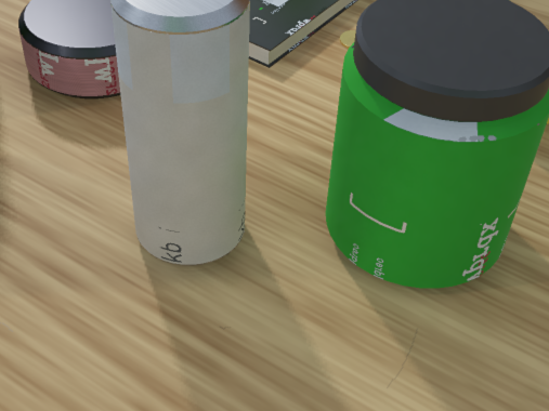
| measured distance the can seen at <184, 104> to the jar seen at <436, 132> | 3.8 inches. |
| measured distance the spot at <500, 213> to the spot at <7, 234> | 9.1 inches. |
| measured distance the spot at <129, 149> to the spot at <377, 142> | 4.1 inches. |
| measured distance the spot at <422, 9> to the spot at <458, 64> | 1.6 inches. |
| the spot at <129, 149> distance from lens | 13.7 inches. |
